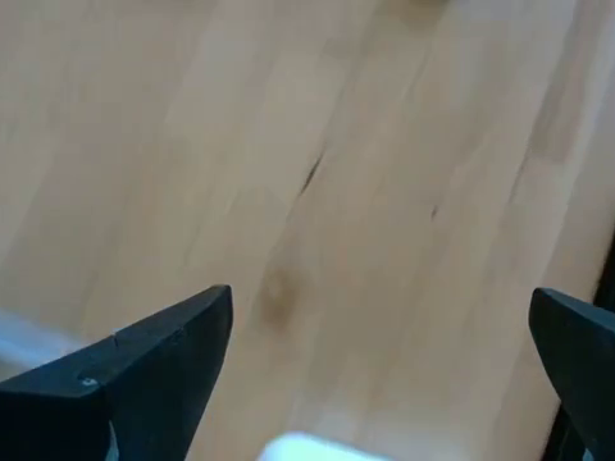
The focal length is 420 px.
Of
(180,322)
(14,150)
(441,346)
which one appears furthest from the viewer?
(441,346)

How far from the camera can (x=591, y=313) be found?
0.266 feet

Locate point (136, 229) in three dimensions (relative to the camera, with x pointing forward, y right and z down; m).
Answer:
(0.254, -0.102, 0.000)

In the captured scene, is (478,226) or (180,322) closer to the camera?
(180,322)

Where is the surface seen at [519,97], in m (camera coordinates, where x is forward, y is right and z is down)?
(0.293, 0.155, -0.097)

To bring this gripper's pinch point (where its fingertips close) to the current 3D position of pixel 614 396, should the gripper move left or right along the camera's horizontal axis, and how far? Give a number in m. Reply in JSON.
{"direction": "right", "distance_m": 0.040}

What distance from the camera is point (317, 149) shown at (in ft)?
0.888

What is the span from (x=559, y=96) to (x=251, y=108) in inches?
8.93

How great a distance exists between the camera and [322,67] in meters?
0.272

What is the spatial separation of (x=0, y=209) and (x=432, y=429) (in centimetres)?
30.2

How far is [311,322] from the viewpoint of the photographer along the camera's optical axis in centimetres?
26.8

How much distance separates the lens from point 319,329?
0.269 meters

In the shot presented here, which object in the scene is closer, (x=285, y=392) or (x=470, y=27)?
(x=285, y=392)

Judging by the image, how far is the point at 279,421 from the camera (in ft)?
0.864

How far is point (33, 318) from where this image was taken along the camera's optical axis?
0.244 metres

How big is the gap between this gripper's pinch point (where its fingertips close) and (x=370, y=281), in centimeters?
16.8

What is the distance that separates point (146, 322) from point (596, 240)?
332mm

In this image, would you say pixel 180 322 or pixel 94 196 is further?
pixel 94 196

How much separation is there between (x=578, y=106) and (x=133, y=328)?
343 mm

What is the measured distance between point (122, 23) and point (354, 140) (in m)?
0.157

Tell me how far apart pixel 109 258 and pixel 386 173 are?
18.1 cm

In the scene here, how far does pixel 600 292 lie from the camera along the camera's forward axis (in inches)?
11.77

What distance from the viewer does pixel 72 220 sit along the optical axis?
0.816 ft

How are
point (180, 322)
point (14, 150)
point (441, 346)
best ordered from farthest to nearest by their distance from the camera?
point (441, 346) > point (14, 150) > point (180, 322)

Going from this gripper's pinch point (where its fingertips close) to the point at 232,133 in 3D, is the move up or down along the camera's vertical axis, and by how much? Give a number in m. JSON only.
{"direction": "up", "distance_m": 0.081}

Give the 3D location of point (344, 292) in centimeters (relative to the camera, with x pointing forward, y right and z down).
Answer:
(27.1, 2.4, 4.1)

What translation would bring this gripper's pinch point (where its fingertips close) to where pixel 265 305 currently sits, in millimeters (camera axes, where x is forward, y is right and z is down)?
(155, -42, 27)
